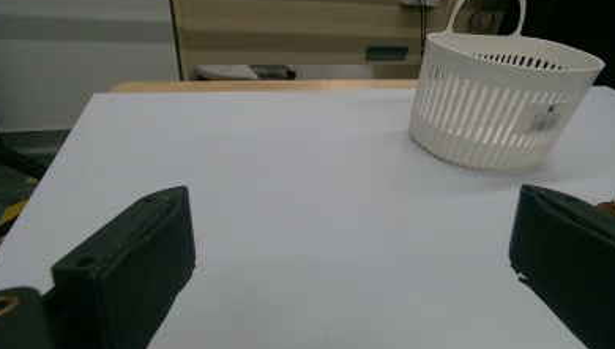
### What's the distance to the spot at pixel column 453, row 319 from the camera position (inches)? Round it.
7 inches.

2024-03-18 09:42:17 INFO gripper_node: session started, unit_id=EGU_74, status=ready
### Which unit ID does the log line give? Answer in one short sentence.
The unit ID is EGU_74.

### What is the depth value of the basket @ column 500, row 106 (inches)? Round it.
11 inches.

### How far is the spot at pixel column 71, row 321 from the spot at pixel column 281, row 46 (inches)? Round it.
60 inches.

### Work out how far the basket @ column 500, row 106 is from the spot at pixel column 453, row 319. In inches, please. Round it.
7 inches.

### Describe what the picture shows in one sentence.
Two dark gripper fingers are spread over a white tabletop, with a white slotted plastic basket standing near the back right.

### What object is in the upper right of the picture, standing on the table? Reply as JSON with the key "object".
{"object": "basket"}

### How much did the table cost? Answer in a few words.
Can't tell from the photo.

